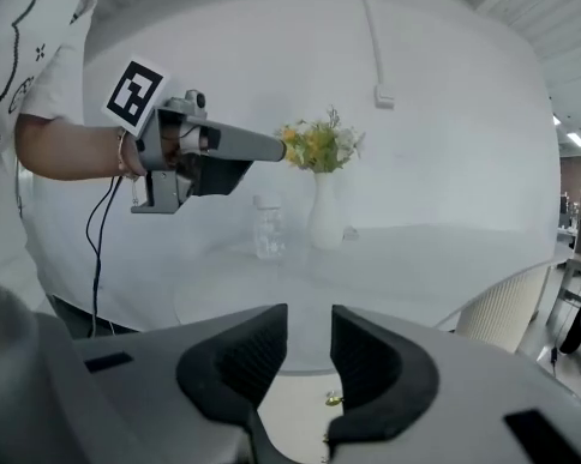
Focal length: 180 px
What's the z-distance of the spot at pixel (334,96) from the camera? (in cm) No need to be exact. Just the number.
66
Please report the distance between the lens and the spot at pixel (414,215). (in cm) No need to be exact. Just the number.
73
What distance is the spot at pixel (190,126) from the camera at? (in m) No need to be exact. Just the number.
0.15
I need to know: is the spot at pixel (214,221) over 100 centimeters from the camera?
no
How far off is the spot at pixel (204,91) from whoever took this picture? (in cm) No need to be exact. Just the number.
69
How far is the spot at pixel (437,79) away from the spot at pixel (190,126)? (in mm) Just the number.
1175
